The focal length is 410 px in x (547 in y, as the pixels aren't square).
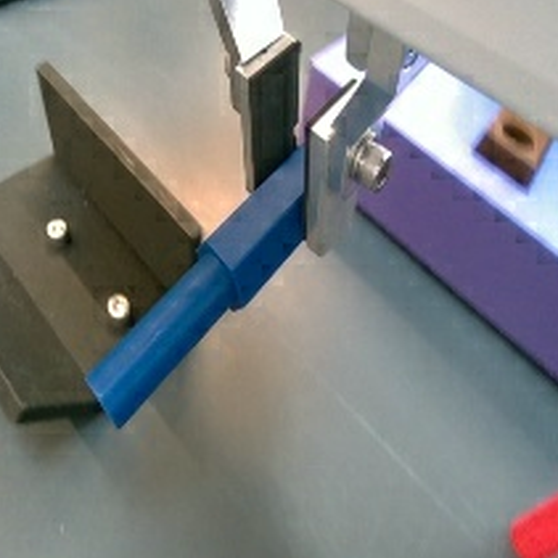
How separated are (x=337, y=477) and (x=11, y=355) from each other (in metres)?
0.138

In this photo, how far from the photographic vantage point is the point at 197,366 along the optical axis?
0.653 feet

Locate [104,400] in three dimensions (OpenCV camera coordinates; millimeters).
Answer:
(-50, 26, 118)

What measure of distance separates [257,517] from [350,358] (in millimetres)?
78

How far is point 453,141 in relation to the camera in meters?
0.235

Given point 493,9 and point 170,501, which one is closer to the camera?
point 493,9

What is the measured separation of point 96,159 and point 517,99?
0.192 metres

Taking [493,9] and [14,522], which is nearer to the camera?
[493,9]

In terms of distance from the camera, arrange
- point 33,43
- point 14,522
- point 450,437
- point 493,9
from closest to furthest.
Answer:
1. point 493,9
2. point 14,522
3. point 450,437
4. point 33,43

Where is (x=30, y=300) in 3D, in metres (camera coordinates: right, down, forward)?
(-0.117, 0.008, 0.191)

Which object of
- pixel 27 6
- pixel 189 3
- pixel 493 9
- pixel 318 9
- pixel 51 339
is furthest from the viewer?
pixel 318 9

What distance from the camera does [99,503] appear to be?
0.161 metres

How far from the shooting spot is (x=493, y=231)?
0.717 feet

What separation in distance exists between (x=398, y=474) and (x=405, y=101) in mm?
160

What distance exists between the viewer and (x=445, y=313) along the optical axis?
243 mm

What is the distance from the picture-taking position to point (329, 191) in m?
0.129

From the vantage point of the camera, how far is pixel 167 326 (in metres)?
0.125

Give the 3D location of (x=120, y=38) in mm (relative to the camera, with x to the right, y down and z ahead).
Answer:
(-126, -144, 327)

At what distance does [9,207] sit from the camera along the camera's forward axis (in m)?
0.217

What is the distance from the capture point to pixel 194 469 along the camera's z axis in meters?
0.175

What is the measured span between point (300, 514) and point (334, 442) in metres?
0.030

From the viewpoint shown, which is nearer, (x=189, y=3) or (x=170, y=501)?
(x=170, y=501)
